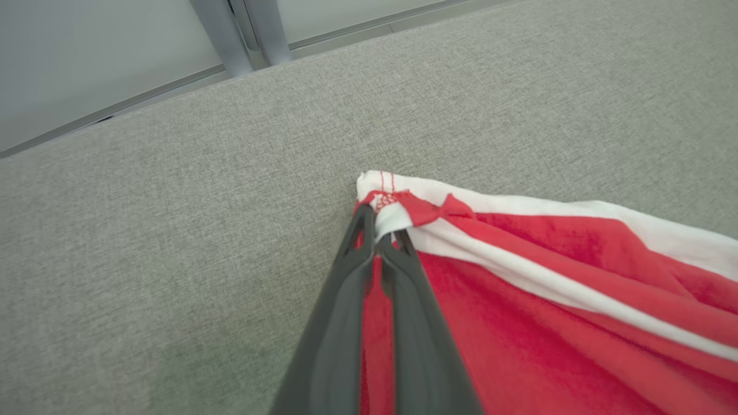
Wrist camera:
Tell which is farther away: the point at (490,52) or the point at (388,132).
Answer: I'd go with the point at (490,52).
Which is the closer of the two, the point at (622,155) or the point at (191,181)?
Answer: The point at (191,181), by the look of it.
Give me the range from the camera to the point at (263,158).
Answer: Roughly 14.0 cm from the viewpoint.
Estimate depth: the point at (531,94).
Answer: Roughly 17.2 cm from the viewpoint.
Report the depth value at the point at (158,331).
Answer: Estimated at 10.9 cm.
Estimate how far the point at (622,155) lies from the point at (191,181) in the physical scene.
Answer: They're about 23.7 cm apart.
